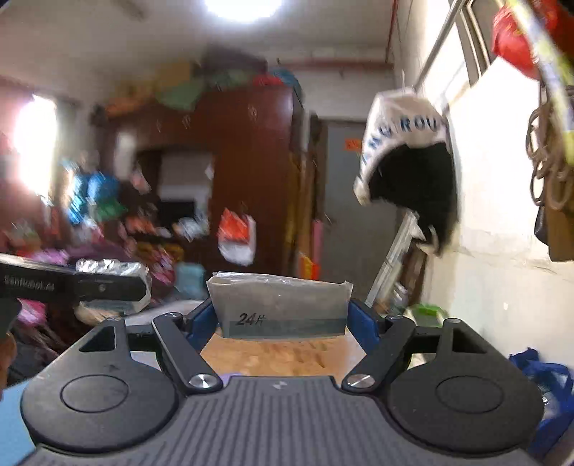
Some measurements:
Looking through the camera, the point at column 356, row 70 is about 269 centimetres away.
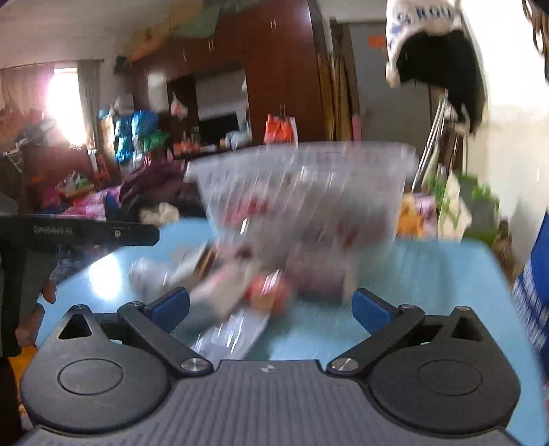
Looking through the camera, the point at column 299, row 313 is about 22 centimetres away.
